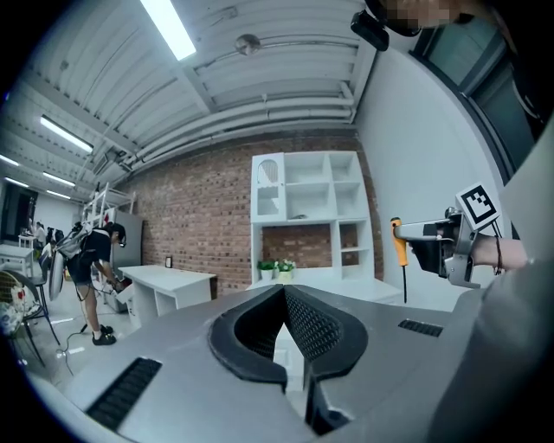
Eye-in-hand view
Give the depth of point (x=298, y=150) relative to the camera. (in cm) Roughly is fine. The z-distance from the camera to point (x=298, y=150) is 148 cm.
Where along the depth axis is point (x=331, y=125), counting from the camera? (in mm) The range from the camera to point (x=331, y=125) is 1468 mm.
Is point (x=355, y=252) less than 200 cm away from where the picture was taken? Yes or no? yes
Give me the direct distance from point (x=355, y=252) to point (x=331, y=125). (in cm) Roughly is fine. The distance of point (x=355, y=252) from point (x=331, y=125) is about 164 cm.
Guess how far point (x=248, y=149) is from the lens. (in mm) The range from the camera to point (x=248, y=149) is 1566 mm.
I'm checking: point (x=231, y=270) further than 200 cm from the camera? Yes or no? no
